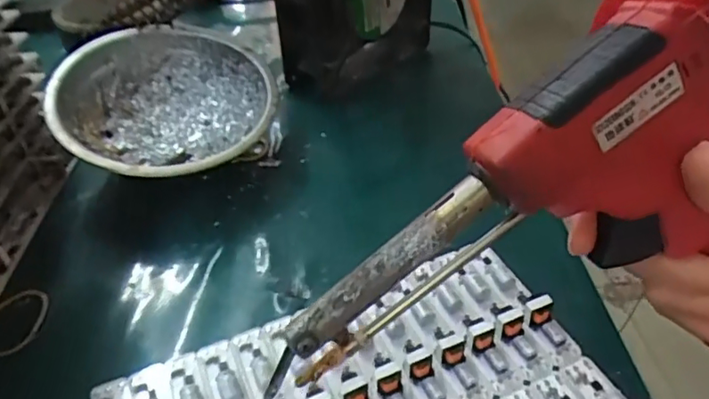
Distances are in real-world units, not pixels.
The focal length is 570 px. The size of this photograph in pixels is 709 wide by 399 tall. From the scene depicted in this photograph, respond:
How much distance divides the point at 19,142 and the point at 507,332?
297 mm

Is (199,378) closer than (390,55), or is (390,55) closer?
(199,378)

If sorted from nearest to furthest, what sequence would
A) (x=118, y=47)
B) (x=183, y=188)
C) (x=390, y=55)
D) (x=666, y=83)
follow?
(x=666, y=83)
(x=183, y=188)
(x=118, y=47)
(x=390, y=55)

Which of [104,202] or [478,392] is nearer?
[478,392]

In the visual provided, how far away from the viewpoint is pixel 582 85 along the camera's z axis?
0.579 feet

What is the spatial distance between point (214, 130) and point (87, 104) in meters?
0.08

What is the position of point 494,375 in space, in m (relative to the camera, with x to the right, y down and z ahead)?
(0.058, 0.073, 0.238)

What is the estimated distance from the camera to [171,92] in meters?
0.39

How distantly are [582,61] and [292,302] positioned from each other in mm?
165

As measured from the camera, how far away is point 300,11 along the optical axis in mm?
386

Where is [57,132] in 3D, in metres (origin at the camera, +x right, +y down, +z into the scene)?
(-0.167, -0.038, 0.317)

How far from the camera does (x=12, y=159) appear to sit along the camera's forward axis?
0.34m

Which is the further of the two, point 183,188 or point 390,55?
point 390,55

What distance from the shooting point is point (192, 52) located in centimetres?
39.6

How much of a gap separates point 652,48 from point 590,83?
2.1cm

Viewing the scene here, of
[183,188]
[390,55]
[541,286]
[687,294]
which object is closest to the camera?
[687,294]

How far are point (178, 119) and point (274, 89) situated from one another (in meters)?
0.07

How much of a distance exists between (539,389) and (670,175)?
9.9cm

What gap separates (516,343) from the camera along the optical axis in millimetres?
246

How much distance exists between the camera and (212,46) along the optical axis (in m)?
0.40

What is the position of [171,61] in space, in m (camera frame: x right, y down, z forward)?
(-0.127, -0.096, 0.393)

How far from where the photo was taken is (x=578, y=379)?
0.23 m

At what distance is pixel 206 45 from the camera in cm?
39.6
